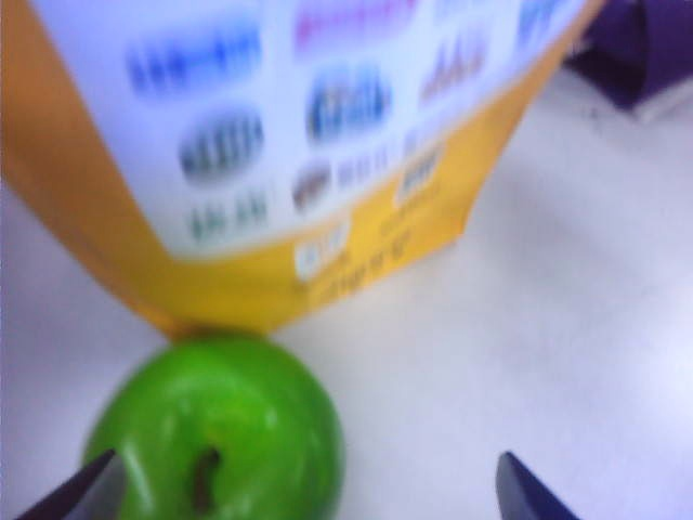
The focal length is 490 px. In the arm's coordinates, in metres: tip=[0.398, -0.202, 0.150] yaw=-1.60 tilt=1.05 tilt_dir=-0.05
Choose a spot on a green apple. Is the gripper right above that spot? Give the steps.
Green apple: at (222, 430)
Spot straight below the gripper: (312, 490)
Error right in the picture ≈ -0.027 m
Error up in the picture ≈ 0.014 m
Picture right, in the arm's axes = (cos(yaw), sin(yaw)) = (cos(-1.60), sin(-1.60)) = (-0.029, -1.000)
Picture up, in the arm's axes = (-sin(yaw), cos(yaw)) = (1.000, -0.029)
Move = error right · picture right + error up · picture up = -0.027 · (-0.029, -1.000) + 0.014 · (1.000, -0.029) = (0.015, 0.027) m
New position = tip + move = (0.398, -0.202) + (0.015, 0.027) = (0.413, -0.175) m
Distance to move = √(0.015² + 0.027²) = 0.031 m
Lined up (within 0.02 m)? 0.031 ≥ 0.02, so no
